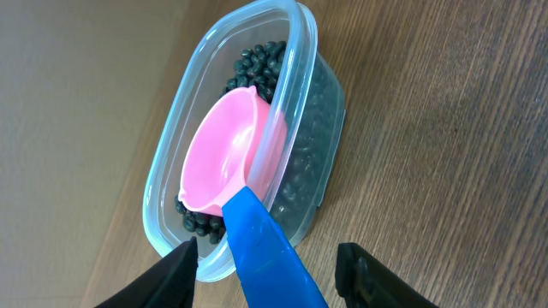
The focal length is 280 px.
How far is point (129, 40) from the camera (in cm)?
44.3
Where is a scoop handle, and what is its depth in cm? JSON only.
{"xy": [278, 285], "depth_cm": 8.0}
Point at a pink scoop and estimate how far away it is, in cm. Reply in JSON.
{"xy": [223, 146], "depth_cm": 18.6}
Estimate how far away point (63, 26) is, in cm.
38.6
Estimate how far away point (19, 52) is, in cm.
36.1
